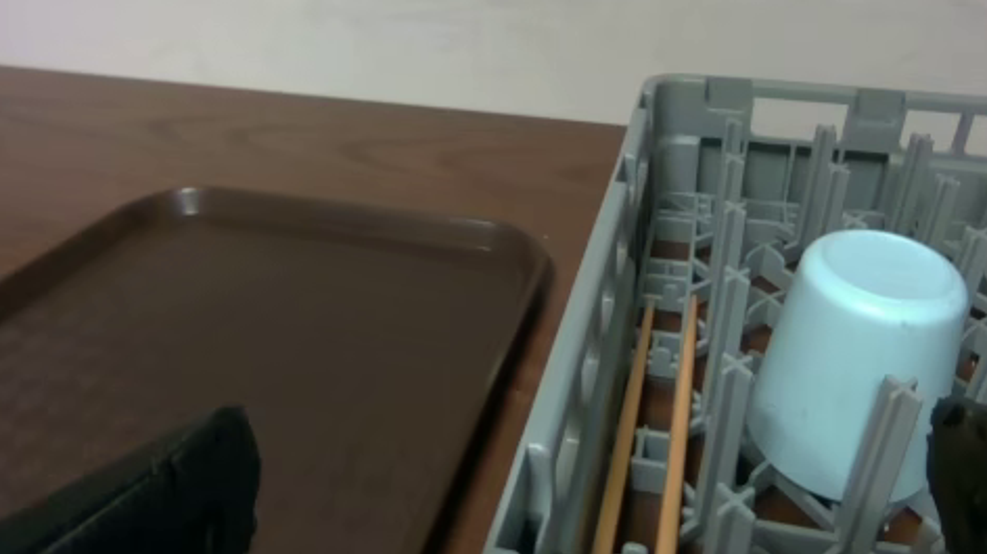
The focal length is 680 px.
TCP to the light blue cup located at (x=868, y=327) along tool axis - 12cm
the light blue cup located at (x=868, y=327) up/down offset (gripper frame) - 6cm down
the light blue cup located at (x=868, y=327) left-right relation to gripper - right
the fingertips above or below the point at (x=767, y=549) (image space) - above
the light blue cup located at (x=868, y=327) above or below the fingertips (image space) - above
